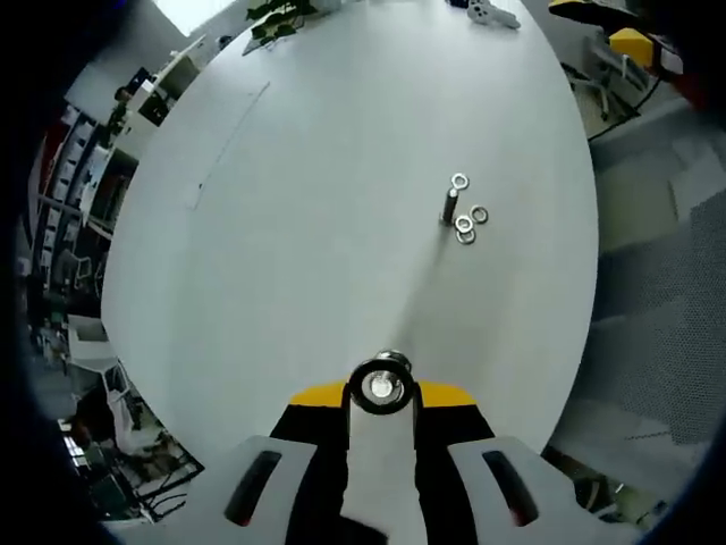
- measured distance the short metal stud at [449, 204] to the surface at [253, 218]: 24.0 centimetres.
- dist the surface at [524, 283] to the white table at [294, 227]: 25.9 centimetres.
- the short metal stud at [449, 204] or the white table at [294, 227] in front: The short metal stud.
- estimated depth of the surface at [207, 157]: 32.5 centimetres.
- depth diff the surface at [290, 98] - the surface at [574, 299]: 10.7 centimetres.
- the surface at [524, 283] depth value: 21.3 centimetres.
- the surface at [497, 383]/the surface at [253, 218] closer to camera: The surface at [497, 383].
